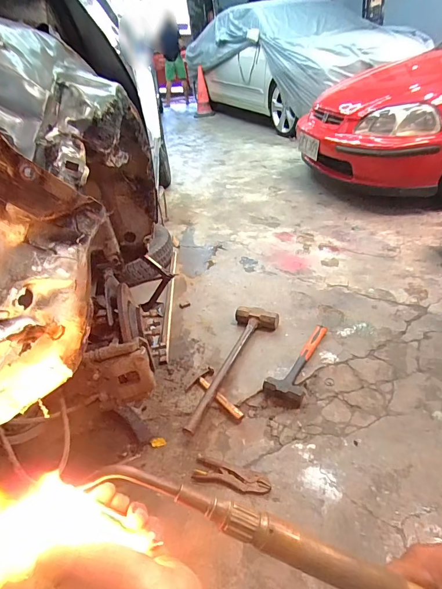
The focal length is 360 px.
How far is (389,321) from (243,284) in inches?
24.89

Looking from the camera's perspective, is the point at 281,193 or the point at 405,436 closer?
the point at 405,436

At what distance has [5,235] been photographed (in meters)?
0.337

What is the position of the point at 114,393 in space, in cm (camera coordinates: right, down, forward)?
(-23.8, 22.1, 80.8)

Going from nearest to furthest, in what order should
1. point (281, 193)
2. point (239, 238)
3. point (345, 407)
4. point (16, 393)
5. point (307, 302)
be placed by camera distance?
1. point (16, 393)
2. point (345, 407)
3. point (307, 302)
4. point (239, 238)
5. point (281, 193)

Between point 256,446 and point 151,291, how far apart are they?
801mm

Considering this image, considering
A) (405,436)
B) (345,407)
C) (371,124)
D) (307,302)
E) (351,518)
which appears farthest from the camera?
(371,124)

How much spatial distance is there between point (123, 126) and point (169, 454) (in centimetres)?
88.0

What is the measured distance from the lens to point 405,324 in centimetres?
136.7

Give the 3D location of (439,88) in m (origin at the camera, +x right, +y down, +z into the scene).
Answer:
(1.362, -1.283, 2.244)

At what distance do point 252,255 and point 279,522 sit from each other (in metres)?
1.639

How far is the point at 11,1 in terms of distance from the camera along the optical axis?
611 mm

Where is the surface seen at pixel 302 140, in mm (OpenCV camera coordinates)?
(573, -1087, 2537)

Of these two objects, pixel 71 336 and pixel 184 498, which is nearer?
pixel 184 498

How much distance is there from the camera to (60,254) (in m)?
0.372

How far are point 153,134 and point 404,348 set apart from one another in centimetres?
199.2

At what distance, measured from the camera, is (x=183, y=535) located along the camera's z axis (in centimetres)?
80.4

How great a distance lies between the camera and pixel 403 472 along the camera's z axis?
0.875m

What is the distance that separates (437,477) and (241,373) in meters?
0.605

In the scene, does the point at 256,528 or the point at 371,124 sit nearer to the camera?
the point at 256,528

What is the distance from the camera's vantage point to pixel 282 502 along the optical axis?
2.782ft

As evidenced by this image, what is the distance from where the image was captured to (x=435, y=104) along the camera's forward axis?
7.156 ft

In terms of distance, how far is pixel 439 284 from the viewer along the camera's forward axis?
1.569 meters
